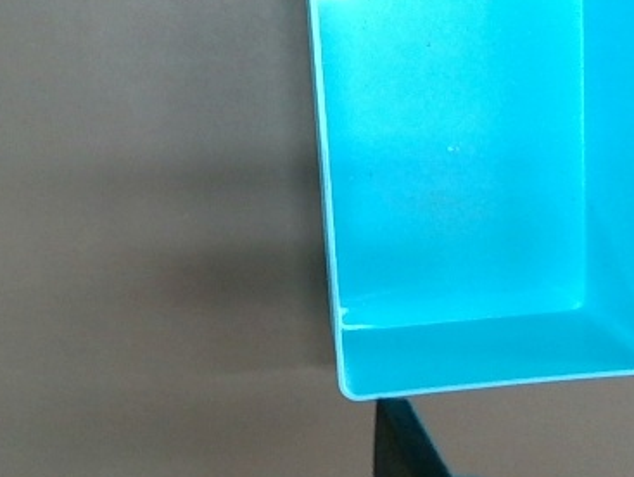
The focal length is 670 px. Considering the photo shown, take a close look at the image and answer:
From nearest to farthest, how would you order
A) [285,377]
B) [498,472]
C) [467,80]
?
[467,80], [285,377], [498,472]

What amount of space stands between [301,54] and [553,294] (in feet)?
0.988

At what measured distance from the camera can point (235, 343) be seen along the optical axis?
1.951ft

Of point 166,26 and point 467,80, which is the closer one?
point 166,26

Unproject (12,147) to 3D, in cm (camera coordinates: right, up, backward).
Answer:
(-25.4, 7.5, -52.9)

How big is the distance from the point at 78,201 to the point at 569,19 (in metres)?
0.433

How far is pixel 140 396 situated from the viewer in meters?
0.596

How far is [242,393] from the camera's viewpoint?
60.7 cm

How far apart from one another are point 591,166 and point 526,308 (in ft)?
0.436

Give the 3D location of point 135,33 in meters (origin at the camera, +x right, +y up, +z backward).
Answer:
(-0.147, 0.167, -0.521)

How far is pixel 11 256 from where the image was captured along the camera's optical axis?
55.1 cm

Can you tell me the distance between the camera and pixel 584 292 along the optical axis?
61.5 centimetres

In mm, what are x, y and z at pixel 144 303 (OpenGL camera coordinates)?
(-150, -56, -576)

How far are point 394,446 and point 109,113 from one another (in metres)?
0.462

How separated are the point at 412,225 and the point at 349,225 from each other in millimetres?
53

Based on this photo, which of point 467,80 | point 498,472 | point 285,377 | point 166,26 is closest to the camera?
point 166,26

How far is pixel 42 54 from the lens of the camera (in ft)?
1.688

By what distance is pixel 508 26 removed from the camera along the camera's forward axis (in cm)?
55.5

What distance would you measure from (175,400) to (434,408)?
232mm

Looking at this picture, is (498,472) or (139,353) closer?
(139,353)

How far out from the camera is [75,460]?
60.3 centimetres

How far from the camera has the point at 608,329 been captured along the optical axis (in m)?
0.583

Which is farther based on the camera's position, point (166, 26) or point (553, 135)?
point (553, 135)
